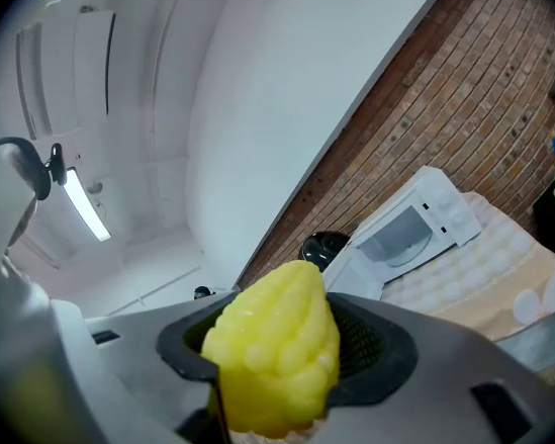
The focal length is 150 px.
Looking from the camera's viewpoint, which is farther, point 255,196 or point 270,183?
point 255,196

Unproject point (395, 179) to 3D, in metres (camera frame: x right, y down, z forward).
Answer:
(0.585, -0.206, 0.618)

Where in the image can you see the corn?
(272, 352)

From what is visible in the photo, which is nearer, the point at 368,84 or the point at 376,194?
the point at 368,84

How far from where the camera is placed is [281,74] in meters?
0.654

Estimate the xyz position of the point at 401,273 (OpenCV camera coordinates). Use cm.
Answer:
(48.4, 21.0, 48.1)

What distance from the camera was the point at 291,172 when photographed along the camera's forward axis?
0.875 metres

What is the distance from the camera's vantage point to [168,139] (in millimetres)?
1530

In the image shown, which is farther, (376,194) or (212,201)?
(212,201)

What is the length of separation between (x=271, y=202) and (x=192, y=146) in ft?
4.787

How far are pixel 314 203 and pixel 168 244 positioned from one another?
10.046 ft

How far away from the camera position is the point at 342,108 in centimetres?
55.1

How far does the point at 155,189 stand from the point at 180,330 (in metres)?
2.690

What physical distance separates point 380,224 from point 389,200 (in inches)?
7.11

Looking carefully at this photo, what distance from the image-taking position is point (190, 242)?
117.20 inches

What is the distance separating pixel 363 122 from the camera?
0.617 meters

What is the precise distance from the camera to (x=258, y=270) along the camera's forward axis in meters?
1.946

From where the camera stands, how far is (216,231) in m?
2.034
